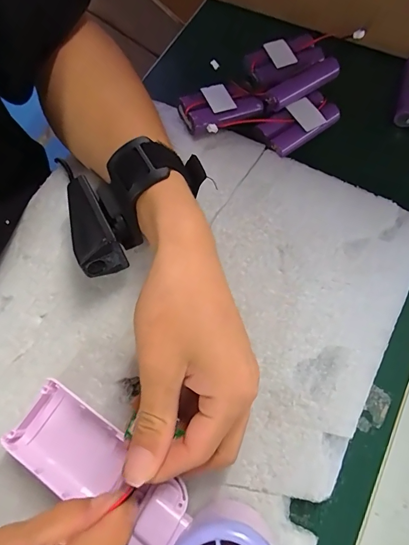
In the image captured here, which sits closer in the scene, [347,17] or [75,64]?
[75,64]

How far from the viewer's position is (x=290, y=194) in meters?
0.281

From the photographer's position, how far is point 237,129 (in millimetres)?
299

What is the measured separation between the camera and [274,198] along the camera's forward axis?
0.280 metres

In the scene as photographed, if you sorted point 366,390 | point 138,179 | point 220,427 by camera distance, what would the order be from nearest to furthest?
point 220,427 → point 138,179 → point 366,390

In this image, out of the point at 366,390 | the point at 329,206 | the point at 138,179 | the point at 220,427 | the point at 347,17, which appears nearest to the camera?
the point at 220,427

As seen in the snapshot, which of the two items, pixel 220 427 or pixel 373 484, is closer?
pixel 220 427

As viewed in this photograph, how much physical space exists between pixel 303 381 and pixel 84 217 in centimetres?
17.8

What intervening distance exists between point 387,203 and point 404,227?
0.023 m

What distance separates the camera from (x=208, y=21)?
0.365 metres

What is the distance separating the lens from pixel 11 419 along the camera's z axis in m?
0.236

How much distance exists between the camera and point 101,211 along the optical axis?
233mm

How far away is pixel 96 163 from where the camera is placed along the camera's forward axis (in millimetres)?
253

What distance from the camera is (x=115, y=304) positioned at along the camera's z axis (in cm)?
25.7

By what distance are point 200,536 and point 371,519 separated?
0.120 meters

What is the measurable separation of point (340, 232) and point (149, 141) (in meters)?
0.151

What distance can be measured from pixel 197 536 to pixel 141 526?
0.121 feet

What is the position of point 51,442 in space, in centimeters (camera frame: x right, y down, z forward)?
(-8.9, 9.9, 21.9)

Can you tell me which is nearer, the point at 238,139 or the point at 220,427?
the point at 220,427

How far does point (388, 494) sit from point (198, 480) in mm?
117

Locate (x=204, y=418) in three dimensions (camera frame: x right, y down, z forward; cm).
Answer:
(0.0, 7.0, 18.0)

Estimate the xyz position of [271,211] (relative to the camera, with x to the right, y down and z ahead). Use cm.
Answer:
(5.1, -4.7, 27.4)

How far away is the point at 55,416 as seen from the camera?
8.90 inches
